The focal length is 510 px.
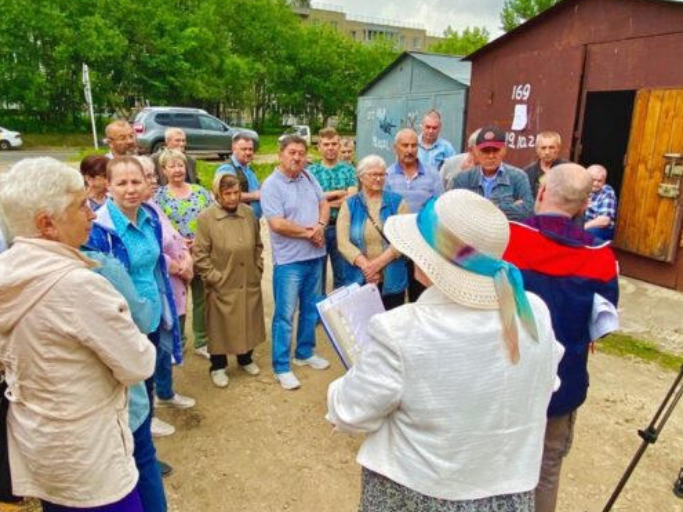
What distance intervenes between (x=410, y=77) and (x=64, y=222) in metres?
11.6

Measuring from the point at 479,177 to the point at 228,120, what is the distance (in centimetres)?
3664

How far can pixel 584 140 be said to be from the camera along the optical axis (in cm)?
777

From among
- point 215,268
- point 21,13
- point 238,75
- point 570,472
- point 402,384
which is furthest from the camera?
point 238,75

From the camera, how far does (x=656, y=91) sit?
6.16 m

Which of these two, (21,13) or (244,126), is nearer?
(21,13)

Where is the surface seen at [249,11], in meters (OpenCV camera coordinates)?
(-6.48, -16.96, 35.05)

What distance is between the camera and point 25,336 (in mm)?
1543

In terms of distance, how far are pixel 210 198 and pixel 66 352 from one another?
269cm

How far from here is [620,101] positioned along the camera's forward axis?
8014 millimetres

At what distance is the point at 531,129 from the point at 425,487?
7.09 meters

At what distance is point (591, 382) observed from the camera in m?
4.19

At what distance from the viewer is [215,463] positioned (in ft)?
10.3

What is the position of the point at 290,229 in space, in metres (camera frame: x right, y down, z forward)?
(-0.40, -0.20, 3.89)

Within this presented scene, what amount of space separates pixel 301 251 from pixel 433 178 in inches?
56.5

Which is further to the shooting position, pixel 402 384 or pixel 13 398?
pixel 13 398

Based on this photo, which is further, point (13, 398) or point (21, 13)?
point (21, 13)

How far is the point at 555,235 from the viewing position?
2.09m

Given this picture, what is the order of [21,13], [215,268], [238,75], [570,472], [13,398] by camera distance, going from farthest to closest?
[238,75] > [21,13] > [215,268] > [570,472] > [13,398]

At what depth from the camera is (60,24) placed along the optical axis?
2404 centimetres

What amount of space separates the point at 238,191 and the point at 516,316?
8.67 feet

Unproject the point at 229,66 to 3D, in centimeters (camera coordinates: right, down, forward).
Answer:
(-671, -1128, 3009)

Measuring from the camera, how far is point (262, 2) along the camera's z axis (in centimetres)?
3553
